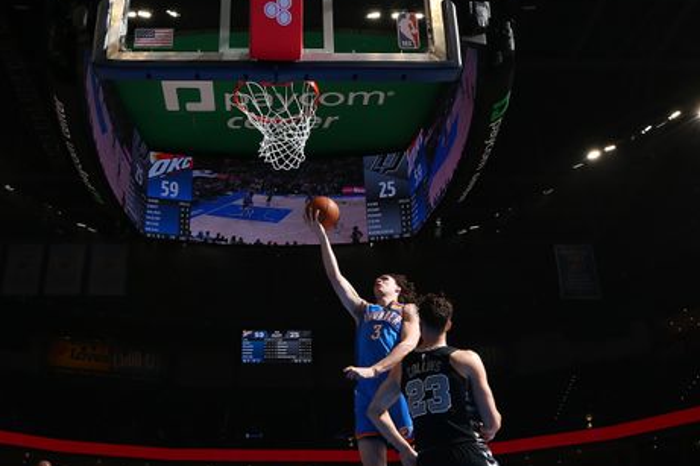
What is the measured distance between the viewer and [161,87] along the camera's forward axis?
38.5 feet

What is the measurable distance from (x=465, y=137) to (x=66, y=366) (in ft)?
76.4

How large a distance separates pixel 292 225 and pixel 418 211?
7.64 ft

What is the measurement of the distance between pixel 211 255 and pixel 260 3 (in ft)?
73.3

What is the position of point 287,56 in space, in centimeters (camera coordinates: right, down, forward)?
(-51, -142, 646)

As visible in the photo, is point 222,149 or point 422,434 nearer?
point 422,434

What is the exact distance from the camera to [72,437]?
29.6 metres

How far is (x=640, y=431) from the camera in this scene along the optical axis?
27.5 meters

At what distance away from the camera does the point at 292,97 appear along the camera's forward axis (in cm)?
1111

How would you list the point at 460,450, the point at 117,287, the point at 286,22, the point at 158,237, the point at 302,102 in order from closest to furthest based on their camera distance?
the point at 460,450 → the point at 286,22 → the point at 302,102 → the point at 158,237 → the point at 117,287

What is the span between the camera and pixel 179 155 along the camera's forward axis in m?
13.3

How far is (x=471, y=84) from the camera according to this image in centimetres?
1075

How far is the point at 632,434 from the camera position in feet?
90.9

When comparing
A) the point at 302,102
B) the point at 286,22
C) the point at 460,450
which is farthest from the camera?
the point at 302,102

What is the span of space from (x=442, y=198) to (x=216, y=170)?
4.10 m

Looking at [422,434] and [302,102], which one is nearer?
[422,434]

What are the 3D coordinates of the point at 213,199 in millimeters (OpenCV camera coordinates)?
(-2451, -598, 13996)

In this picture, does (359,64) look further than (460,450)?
Yes

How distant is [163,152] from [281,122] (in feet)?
10.9

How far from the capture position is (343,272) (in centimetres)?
2850

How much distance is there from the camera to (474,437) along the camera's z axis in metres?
4.65

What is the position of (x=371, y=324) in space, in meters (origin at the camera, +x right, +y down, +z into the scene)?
(0.16, 0.73, 6.34)

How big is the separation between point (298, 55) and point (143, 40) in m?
1.73
